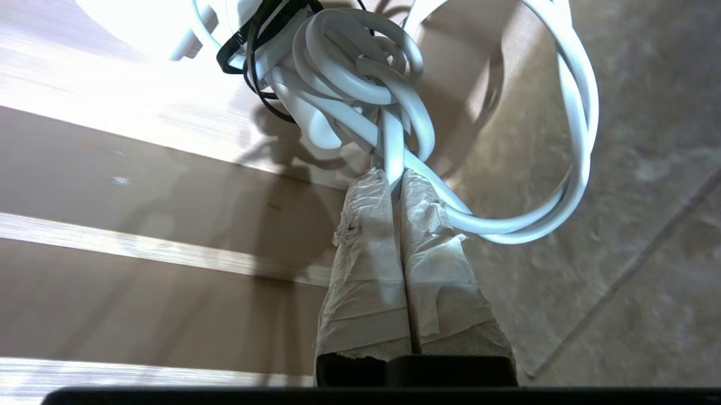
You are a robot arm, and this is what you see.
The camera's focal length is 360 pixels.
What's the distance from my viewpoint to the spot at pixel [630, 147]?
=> 251 millimetres
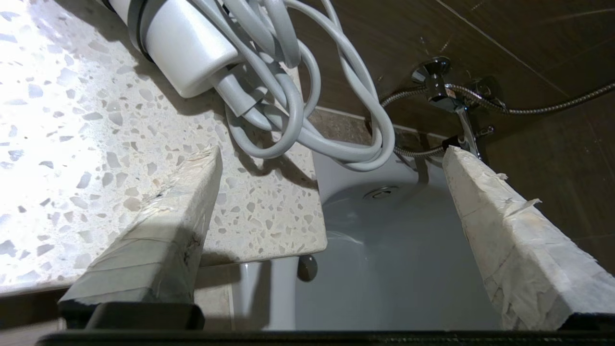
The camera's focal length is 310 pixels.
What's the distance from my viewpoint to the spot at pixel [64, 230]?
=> 98 millimetres
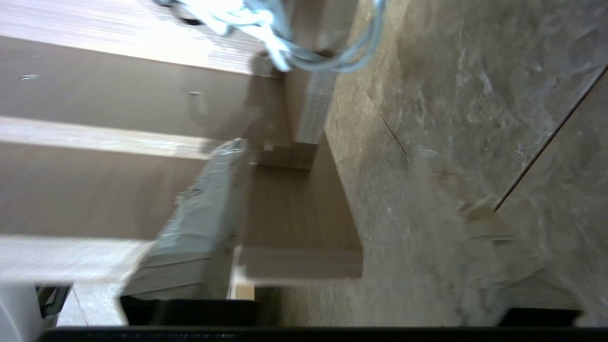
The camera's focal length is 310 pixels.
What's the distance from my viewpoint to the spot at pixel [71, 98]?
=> 221 millimetres
